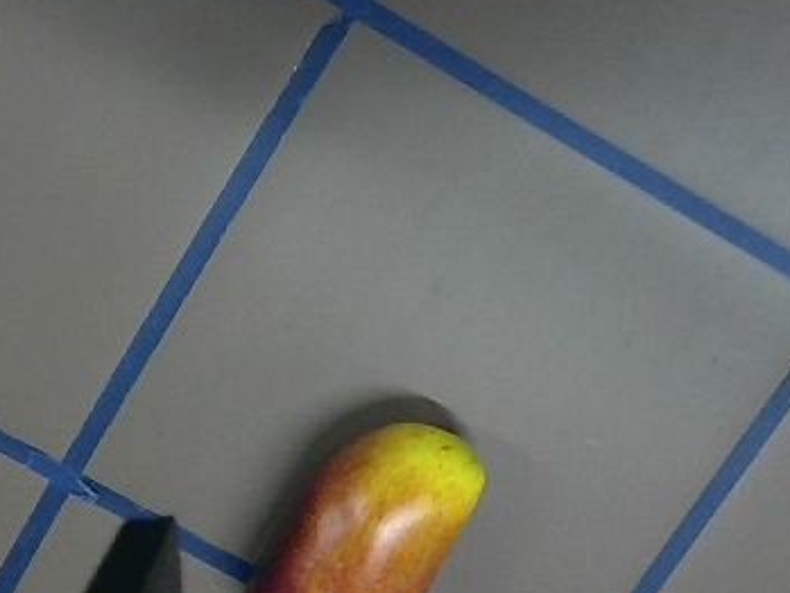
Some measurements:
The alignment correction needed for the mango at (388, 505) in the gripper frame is 2.3 centimeters to the left and 10.0 centimeters down.
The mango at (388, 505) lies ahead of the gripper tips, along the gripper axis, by 22.7 centimeters.
